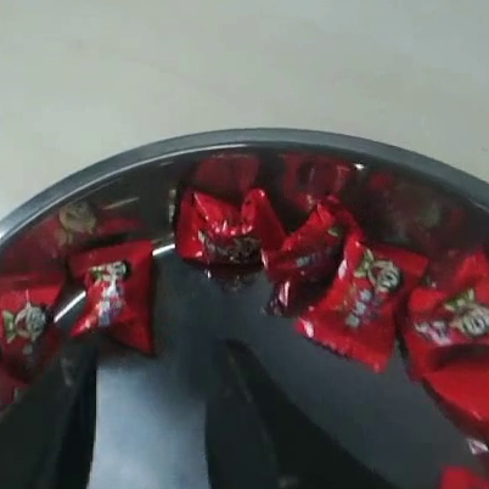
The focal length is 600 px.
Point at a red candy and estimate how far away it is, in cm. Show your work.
Pixel: (352, 321)
Edges: (337, 352), (386, 245)
Span in pixels = sqrt((386 - 337)**2 + (352 - 245)**2) = 118 px
Physical span ~ 3.8 cm
Depth = focal length * physical span / span in pixels = 600 * 3.8 / 118 = 19.3 cm
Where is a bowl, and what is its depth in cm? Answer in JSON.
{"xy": [417, 204], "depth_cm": 19.3}
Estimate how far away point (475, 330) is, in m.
0.179
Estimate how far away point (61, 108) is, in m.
0.274
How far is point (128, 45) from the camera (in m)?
0.288
